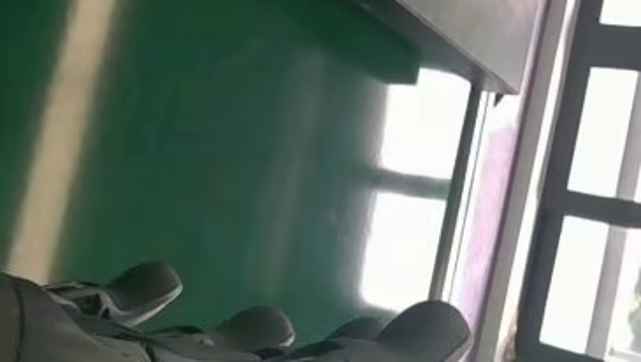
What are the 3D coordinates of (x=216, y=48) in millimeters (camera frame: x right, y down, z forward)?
(-56, -71, 399)

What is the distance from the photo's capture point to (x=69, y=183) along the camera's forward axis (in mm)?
334

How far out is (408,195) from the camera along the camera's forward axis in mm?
613

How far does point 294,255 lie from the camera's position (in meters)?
0.496

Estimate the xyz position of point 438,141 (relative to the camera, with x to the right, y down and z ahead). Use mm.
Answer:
(96, -34, 636)

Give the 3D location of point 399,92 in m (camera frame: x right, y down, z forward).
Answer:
(0.058, -0.067, 0.567)

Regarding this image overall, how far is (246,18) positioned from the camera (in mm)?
413

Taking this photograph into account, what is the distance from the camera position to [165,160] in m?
0.383

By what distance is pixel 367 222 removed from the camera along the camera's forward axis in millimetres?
569

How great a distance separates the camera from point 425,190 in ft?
2.076

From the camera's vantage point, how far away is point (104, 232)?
357mm

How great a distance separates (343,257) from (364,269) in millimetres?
35

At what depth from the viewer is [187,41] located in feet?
1.239
